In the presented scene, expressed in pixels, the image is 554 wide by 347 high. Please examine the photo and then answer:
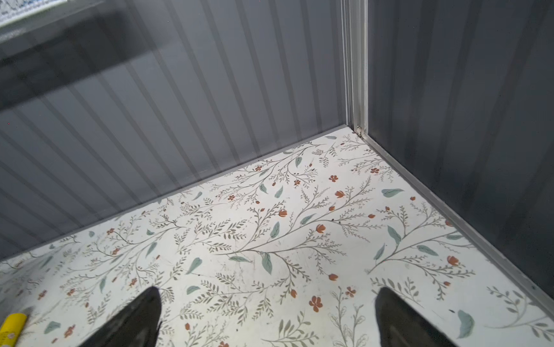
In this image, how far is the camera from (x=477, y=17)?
0.789ft

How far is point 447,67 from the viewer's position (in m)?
0.290

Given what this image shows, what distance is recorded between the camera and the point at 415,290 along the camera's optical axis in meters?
0.260

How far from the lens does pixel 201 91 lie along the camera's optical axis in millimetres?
443

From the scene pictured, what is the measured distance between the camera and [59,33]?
0.341 metres

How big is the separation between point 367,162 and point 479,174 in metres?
0.161

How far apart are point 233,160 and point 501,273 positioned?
0.495 meters

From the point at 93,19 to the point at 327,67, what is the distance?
0.432 meters

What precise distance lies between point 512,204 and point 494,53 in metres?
0.163

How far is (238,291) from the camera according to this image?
0.313 metres

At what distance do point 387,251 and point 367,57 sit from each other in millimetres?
358

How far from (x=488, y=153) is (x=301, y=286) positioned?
281mm

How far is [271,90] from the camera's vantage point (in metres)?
0.478

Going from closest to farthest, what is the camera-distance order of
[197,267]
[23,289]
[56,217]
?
[197,267]
[23,289]
[56,217]

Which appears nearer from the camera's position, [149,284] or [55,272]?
[149,284]

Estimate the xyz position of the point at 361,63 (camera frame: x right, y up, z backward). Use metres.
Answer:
(0.179, 0.219, -0.468)

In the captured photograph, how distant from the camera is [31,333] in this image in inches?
13.70

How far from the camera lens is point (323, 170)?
441 millimetres

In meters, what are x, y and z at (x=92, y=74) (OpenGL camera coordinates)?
(-0.338, 0.169, -0.382)

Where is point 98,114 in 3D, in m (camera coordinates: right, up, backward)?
(-0.359, 0.111, -0.420)

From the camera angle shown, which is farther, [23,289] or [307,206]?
[23,289]

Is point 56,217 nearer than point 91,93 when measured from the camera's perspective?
No

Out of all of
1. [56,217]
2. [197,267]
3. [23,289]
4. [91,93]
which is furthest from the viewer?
[56,217]
